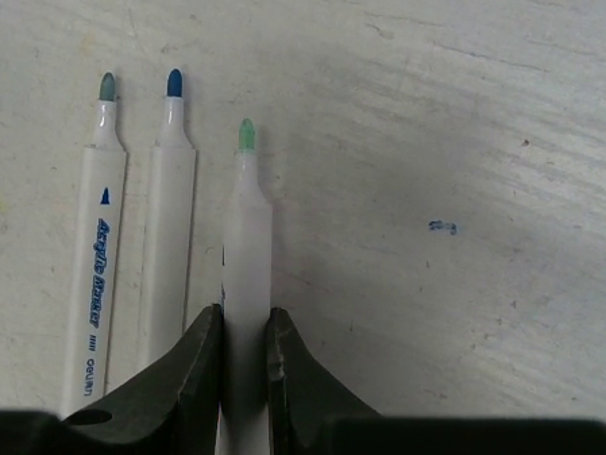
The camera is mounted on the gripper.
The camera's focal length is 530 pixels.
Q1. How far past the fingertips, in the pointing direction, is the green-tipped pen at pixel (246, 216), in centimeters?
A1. 1.0cm.

